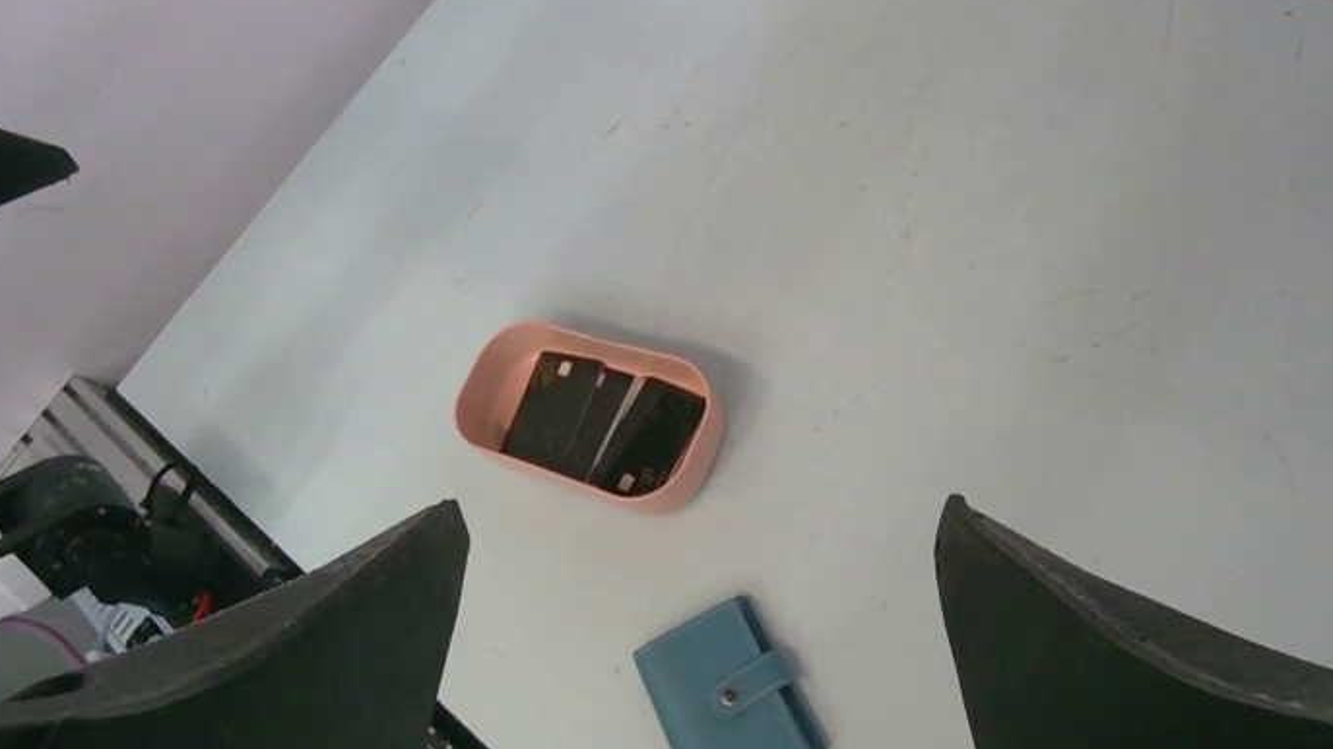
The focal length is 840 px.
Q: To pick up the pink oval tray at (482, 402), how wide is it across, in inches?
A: I'd estimate 4.2 inches.
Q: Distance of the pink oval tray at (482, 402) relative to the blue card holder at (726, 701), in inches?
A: That's roughly 11.0 inches.
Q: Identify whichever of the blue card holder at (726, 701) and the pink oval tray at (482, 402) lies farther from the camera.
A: The pink oval tray is farther.
